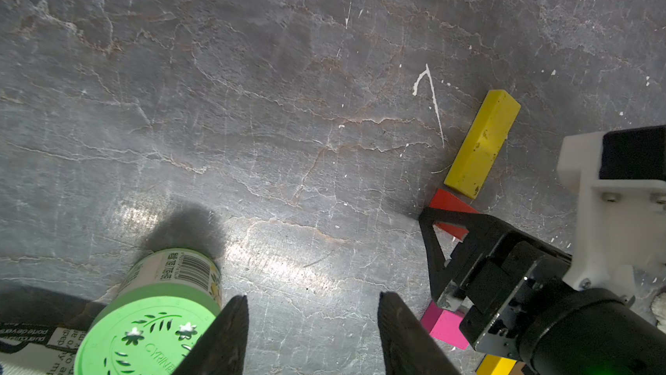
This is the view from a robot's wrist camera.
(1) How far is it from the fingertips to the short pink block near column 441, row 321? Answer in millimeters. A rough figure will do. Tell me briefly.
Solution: About 218 mm.
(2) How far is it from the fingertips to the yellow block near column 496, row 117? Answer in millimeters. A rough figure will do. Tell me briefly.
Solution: About 222 mm.
